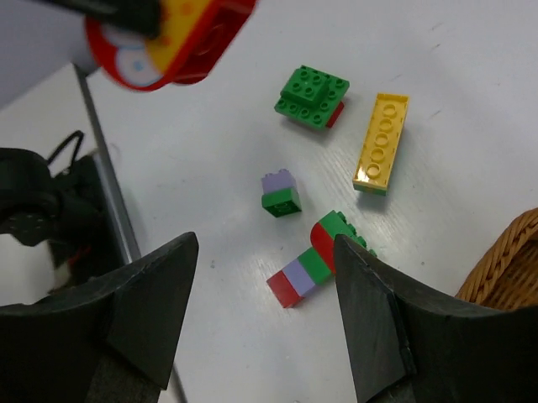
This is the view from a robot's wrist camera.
**Rejecting the object shown lower in the frame, which of the pale purple brick @ <296, 273> or the yellow brick @ <376, 159> would be chosen? Return JSON.**
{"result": "the yellow brick"}

**Which edge of the yellow brick @ <376, 159>, right or left as the camera sees it, should a person grab to hold it at the end farthest from the gripper? Return JSON.**
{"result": "right"}

